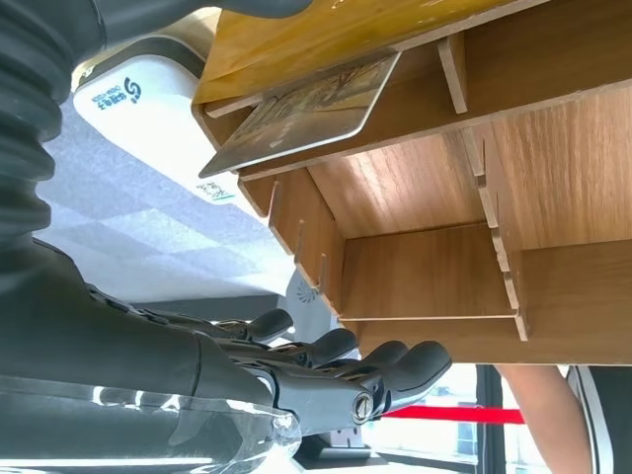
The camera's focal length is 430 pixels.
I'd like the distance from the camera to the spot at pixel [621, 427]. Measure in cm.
67.5 cm.

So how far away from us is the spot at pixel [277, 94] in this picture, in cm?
15.2 cm.

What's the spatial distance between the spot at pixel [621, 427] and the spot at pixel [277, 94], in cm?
82.8 cm.

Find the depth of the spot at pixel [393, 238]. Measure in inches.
9.6 in.

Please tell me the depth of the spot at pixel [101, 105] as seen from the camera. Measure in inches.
9.3 in.

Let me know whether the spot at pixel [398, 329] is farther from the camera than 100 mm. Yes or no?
Yes.

